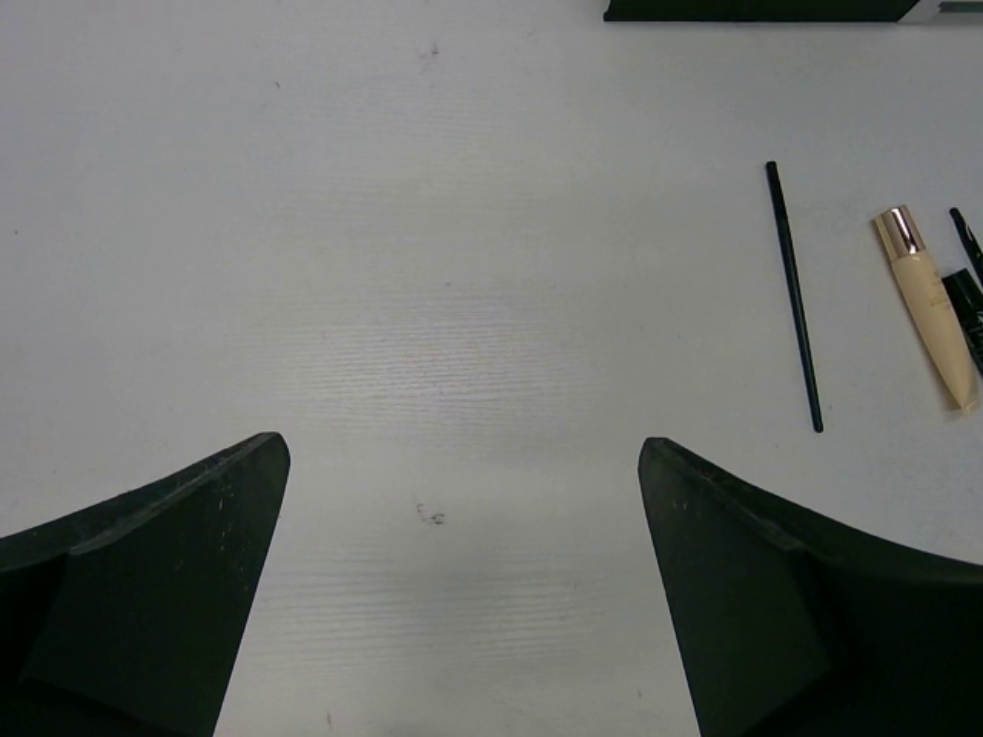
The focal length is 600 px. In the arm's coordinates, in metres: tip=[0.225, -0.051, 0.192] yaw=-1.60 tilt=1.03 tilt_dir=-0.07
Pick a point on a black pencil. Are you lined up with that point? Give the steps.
Black pencil: at (784, 226)
Where the gripper would land if lowered vertically: (455, 458)
Error right in the image ≈ 0.192 m
Error up in the image ≈ 0.136 m
Image right, in the arm's axes = (cos(yaw), sin(yaw)) = (cos(-1.60), sin(-1.60)) = (-0.029, -1.000)
Image up, in the arm's axes = (-sin(yaw), cos(yaw)) = (1.000, -0.029)
Move = error right × image right + error up × image up = 0.192 × (-0.029, -1.000) + 0.136 × (1.000, -0.029) = (0.130, -0.196) m
Target = tip + move = (0.225, -0.051) + (0.130, -0.196) = (0.355, -0.247) m
Length of the move = √(0.130² + (-0.196)²) = 0.235 m
Lined up (within 0.02 m)? 0.235 ≥ 0.02, so no
